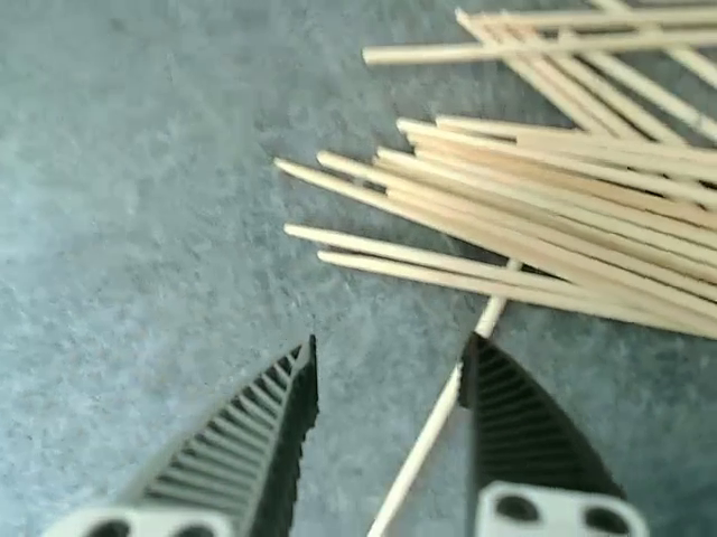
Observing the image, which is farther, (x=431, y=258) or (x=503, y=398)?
(x=431, y=258)

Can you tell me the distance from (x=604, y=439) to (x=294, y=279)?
0.473 ft

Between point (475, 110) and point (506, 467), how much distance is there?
17.2 cm

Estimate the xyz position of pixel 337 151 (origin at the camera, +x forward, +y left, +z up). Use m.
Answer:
(0.234, 0.009, 0.055)

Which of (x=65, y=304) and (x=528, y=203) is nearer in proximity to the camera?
(x=528, y=203)

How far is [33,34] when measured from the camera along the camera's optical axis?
0.949 ft

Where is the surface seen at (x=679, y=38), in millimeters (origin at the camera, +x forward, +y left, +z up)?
(201, -129, 92)

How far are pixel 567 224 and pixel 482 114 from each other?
0.060 m

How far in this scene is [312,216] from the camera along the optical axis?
9.21 inches

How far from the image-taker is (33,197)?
0.904 feet

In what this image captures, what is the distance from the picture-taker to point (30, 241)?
0.895 ft

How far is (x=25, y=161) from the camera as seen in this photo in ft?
0.917

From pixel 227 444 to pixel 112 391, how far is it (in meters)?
0.190

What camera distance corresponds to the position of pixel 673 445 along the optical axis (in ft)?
0.628

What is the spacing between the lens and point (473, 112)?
0.220 meters

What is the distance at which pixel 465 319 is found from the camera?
21.4cm

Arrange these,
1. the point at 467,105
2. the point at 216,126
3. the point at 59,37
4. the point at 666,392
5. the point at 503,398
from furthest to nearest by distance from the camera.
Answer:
1. the point at 59,37
2. the point at 216,126
3. the point at 467,105
4. the point at 666,392
5. the point at 503,398
